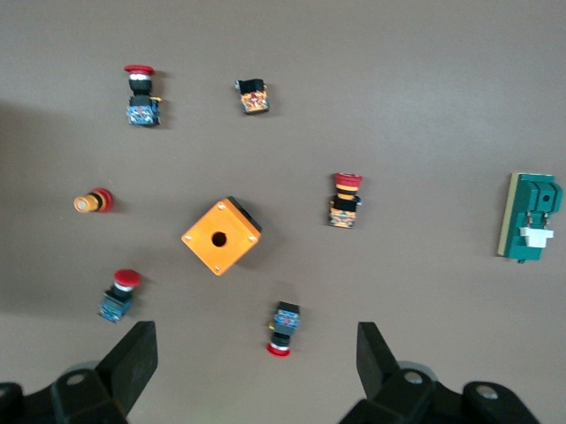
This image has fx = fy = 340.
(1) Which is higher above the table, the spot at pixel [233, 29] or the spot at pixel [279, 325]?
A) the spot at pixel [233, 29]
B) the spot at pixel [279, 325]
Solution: B)
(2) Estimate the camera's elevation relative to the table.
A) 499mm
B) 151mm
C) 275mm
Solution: A)
